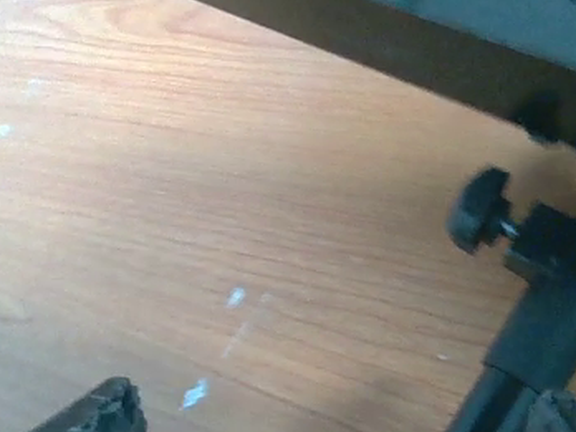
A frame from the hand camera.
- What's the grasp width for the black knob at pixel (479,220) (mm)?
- 19 mm.
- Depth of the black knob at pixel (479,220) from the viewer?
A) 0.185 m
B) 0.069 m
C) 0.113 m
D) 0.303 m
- A) 0.185 m
